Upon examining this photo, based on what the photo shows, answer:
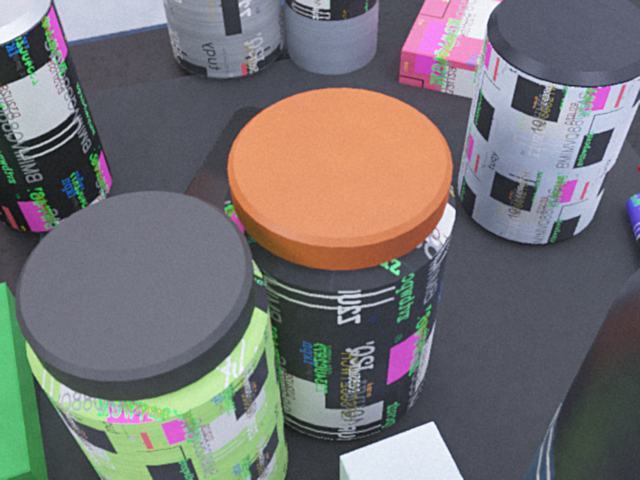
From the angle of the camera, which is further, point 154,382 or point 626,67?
point 626,67

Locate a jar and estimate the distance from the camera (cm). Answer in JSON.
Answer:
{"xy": [156, 340], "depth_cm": 19.0}

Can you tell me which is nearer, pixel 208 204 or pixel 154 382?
pixel 154 382

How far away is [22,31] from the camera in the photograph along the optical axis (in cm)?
30.8

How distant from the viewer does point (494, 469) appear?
1.002 feet

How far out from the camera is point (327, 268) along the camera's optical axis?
0.730 feet

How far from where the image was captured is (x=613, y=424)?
119 mm

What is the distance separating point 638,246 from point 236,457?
0.796 ft

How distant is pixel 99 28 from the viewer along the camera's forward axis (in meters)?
1.60

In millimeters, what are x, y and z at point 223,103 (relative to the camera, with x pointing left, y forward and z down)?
(60, 458, -86)

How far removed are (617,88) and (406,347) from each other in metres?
0.14

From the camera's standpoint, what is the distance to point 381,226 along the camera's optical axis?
216 millimetres

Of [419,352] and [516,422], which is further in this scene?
[516,422]

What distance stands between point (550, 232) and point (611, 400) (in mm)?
260

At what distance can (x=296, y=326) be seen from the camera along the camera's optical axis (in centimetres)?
24.7

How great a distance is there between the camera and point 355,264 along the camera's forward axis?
0.22 metres

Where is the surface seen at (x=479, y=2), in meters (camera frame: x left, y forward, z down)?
(-0.104, 0.478, -0.155)

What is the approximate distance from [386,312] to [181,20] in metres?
0.28
